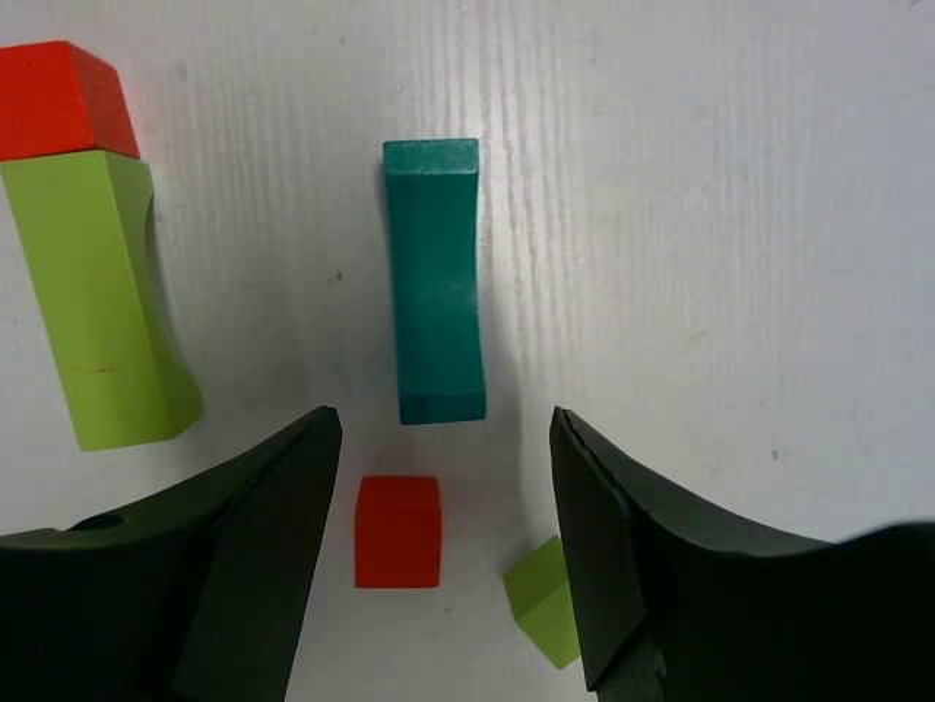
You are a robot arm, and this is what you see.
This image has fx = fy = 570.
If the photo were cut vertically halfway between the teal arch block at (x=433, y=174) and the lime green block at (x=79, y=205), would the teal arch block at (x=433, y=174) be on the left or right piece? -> right
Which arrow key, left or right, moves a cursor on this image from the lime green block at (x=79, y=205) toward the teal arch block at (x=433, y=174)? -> right
